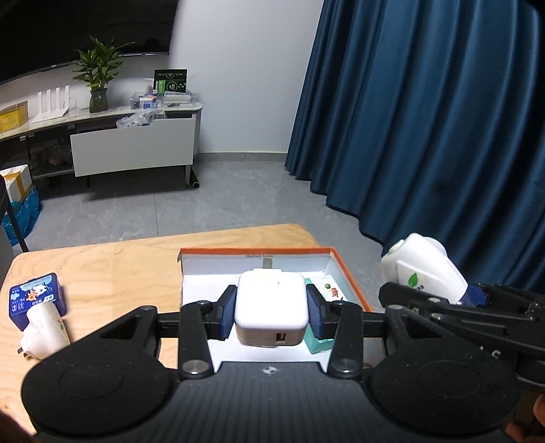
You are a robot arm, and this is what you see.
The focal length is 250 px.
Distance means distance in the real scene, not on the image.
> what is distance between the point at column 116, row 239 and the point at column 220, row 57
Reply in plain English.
Somewhere around 4.0 ft.
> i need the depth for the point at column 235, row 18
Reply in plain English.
3.7 ft from the camera.
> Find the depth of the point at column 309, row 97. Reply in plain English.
It's roughly 4.8 ft from the lens.
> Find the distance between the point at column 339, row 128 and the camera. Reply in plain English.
Roughly 4.4 ft from the viewpoint.
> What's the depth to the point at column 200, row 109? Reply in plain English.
3.9 ft, roughly.
